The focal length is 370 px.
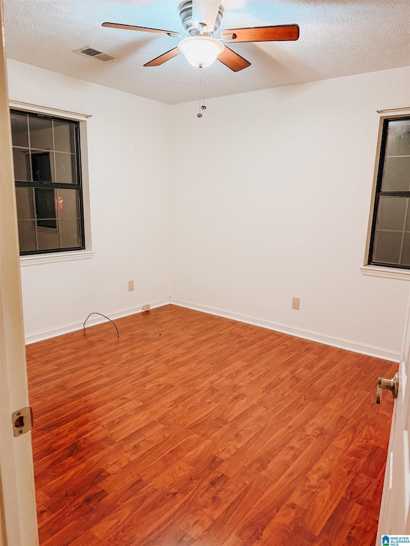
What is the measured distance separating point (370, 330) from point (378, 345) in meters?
0.16

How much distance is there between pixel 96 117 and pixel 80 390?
9.24 ft

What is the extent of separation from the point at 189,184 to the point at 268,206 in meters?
1.19

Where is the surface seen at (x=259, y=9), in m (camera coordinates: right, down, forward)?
(0.34, -1.62, 2.30)

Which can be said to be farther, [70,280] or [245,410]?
[70,280]

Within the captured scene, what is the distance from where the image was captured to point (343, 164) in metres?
3.59

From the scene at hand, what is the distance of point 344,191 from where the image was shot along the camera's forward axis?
11.9ft

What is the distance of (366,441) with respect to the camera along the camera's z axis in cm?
233

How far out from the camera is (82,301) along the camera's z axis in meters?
4.16

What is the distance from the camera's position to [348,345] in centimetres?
375

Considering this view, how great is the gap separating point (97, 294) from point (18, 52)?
2411mm

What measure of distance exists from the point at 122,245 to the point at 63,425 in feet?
8.07

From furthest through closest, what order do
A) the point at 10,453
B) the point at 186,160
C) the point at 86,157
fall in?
the point at 186,160, the point at 86,157, the point at 10,453

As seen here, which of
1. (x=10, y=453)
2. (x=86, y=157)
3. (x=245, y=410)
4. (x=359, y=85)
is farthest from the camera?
(x=86, y=157)

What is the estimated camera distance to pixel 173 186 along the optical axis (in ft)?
16.3

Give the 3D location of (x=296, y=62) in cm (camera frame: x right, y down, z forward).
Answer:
(77, -176, 313)

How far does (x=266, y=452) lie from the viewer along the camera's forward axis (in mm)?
2221

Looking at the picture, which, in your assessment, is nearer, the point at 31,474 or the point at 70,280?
the point at 31,474

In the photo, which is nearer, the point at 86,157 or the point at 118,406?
the point at 118,406

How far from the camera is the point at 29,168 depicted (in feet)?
12.0

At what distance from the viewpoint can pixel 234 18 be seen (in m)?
2.43

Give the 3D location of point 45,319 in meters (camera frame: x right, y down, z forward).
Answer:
(-1.63, 0.47, 3.83)

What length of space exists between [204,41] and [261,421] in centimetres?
242
